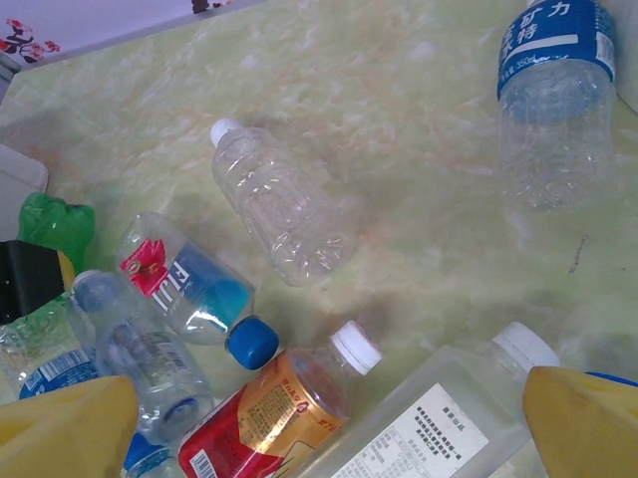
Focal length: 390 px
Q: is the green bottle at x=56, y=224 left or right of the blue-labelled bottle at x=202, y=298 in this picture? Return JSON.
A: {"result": "left"}
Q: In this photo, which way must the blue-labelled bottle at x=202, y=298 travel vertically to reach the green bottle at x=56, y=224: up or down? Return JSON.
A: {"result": "up"}
